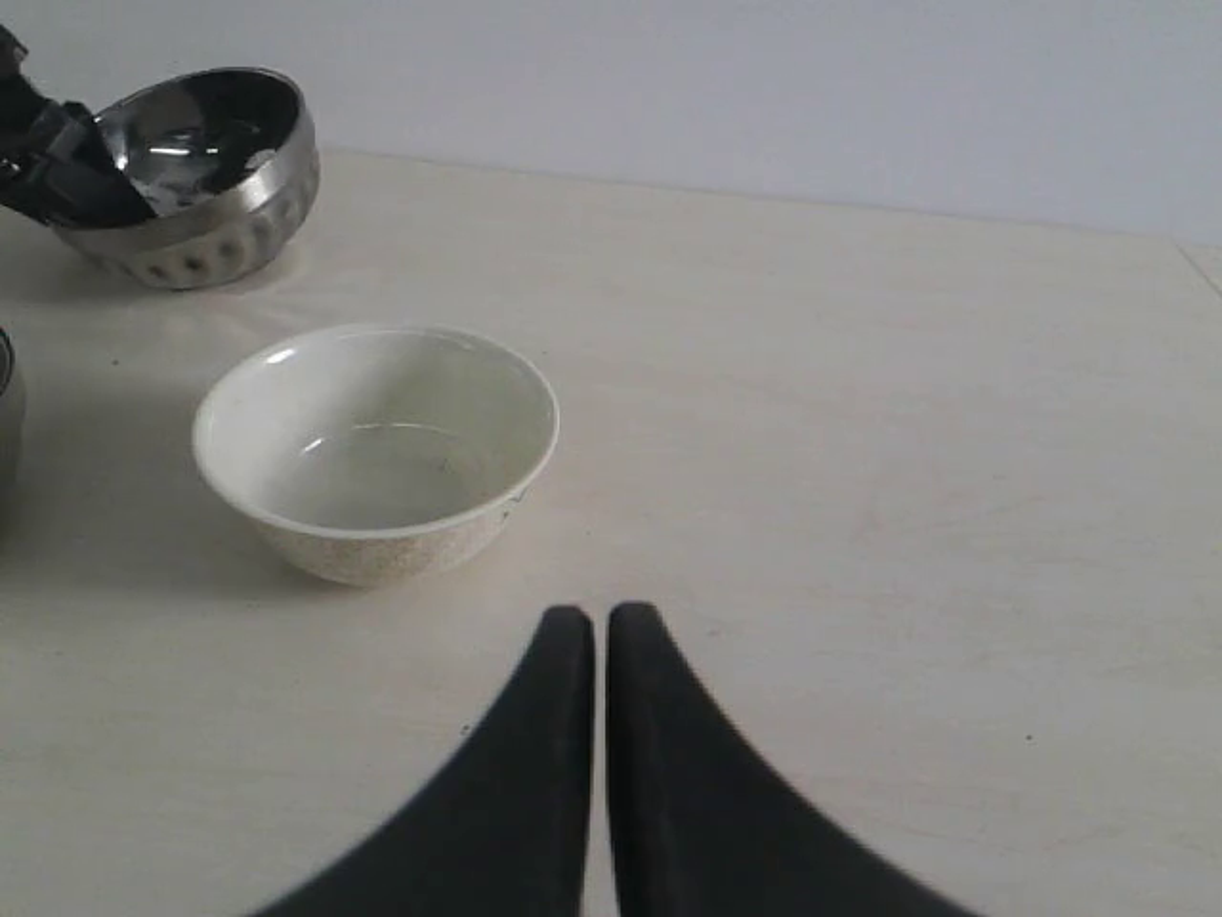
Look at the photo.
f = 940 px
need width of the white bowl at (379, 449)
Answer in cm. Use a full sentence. To grasp the white bowl at (379, 449), the gripper must open about 11.8 cm.
